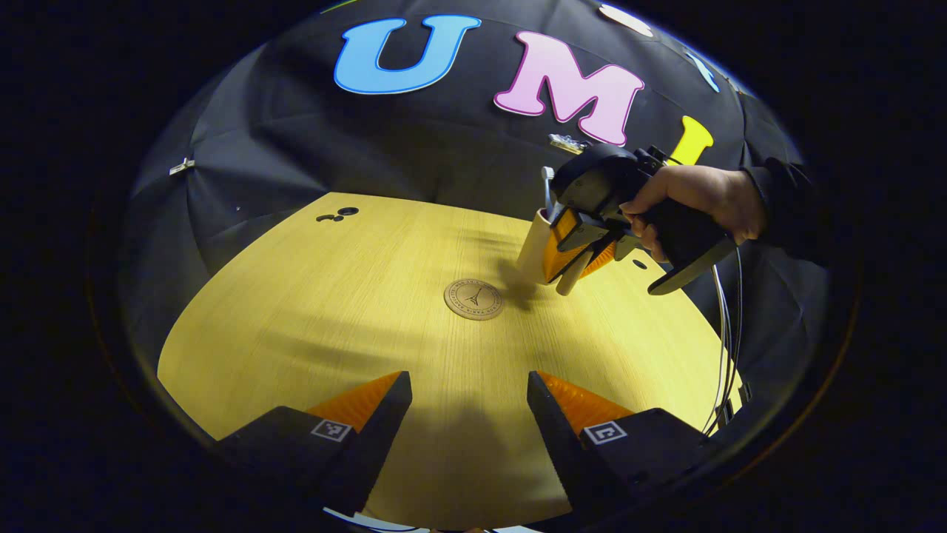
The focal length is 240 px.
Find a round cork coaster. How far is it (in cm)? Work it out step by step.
Location: (471, 297)
Edges: (444, 292), (502, 306)
Span in pixels = √((502 − 444)² + (306 − 292)²) = 60 px
Real span ≈ 9.0 cm
Distance = focal length × real span / span in pixels = 240 × 9.0 / 60 = 36.0 cm
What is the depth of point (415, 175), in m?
0.556
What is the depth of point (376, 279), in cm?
33.9
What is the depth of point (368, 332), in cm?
25.7
